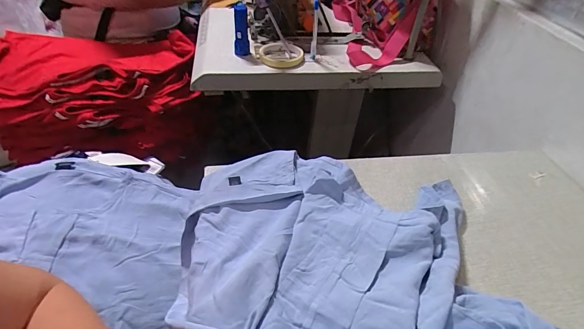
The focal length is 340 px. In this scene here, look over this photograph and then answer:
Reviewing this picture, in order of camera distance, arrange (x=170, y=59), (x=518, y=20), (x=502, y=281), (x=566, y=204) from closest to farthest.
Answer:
(x=502, y=281), (x=566, y=204), (x=518, y=20), (x=170, y=59)

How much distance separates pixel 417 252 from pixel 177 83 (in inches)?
26.12

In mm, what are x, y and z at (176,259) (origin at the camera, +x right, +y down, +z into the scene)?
(-190, 157, 555)

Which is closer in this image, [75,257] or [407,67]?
[75,257]

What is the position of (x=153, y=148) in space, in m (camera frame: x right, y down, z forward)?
(-0.350, -0.040, 0.851)

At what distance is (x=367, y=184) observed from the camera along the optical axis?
472 mm

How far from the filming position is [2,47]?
781 millimetres

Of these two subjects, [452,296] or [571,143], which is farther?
[571,143]

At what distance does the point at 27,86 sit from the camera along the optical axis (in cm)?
72.9

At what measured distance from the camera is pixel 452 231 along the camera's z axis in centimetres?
38.8

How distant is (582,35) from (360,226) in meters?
0.475

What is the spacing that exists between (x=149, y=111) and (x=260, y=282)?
621 mm

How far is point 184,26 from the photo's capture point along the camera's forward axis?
4.315ft

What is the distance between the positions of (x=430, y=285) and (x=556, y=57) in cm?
42.9

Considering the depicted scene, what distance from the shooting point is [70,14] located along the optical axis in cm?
95.7

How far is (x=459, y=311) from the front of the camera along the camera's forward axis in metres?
0.294

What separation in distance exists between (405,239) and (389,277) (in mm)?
49

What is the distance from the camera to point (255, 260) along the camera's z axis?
34.1 centimetres

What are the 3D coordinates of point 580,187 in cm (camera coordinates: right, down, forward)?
(42.2, 3.4, 49.2)

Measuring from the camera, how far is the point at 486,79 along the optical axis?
67.3 centimetres

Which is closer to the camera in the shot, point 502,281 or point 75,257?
point 502,281

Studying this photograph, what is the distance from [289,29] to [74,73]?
50.7cm

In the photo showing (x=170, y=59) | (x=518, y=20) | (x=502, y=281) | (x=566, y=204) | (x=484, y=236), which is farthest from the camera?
(x=170, y=59)
